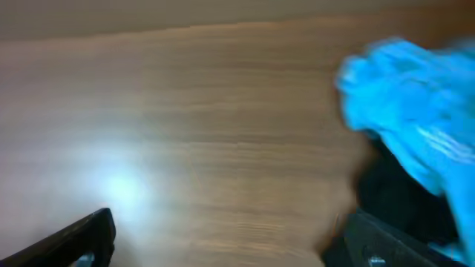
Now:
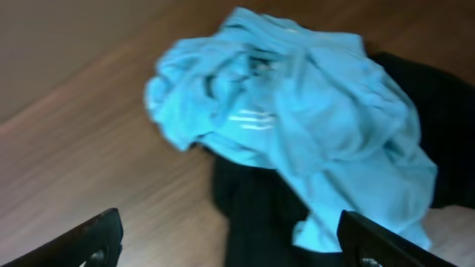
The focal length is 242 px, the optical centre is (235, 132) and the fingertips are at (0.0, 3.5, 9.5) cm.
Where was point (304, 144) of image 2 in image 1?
out of view
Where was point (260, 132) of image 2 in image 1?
[450, 160]
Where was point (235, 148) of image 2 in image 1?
[409, 156]
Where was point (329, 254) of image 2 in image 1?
out of view
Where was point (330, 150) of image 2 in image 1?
out of view
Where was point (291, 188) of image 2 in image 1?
[453, 218]
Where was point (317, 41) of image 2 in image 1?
out of view
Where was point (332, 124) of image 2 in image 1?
out of view
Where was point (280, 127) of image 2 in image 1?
out of view
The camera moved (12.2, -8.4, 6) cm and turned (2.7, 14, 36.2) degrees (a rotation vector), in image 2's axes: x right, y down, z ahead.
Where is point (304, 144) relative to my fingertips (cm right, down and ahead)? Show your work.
Match in image 1: out of view, so can't triangulate
Estimated depth ≈ 22.0 cm
Right of the camera = (x − centre x) × depth ÷ focal length = (304 − 235) × 22.0 ÷ 242 = 6.3 cm
Down from the camera = (y − centre y) × depth ÷ focal length = (144 − 132) × 22.0 ÷ 242 = 1.1 cm
Offset = (right, down, depth) − fingertips = (6.3, 1.1, 22.0) − (0.0, 3.5, 9.5) = (6.3, -2.4, 12.5) cm
Would closing now pinch that exact spot? no
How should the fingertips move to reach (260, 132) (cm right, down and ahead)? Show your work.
Match in image 1: (450, 160)
Lens distortion: small
Without the rotation = (450, 160) rotated by (-2.7, -14, -36.2) degrees = (347, 70)
Disparity in x = 347 − 260 = 87 px
Pixels from centre = 347 − 235 = 112 px
Depth = (focal length × move right − pixels from centre × move ahead) ÷ disparity = (242 × 12.2 − 112 × 6) ÷ 87 = (2952.4 − 672) ÷ 87 = 2280.4 ÷ 87 = 26.2 cm
Right of the camera = (x − centre x) × depth ÷ focal length = (260 − 235) × 26.2 ÷ 242 = 2.7 cm
Down from the camera = (y − centre y) × depth ÷ focal length = (132 − 132) × 26.2 ÷ 242 = 0.0 cm
Offset = (right, down, depth) − fingertips = (2.7, 0.0, 26.2) − (0.0, 3.5, 9.5) = (2.7, -3.5, 16.7) cm
Would closing now pinch that exact spot? no
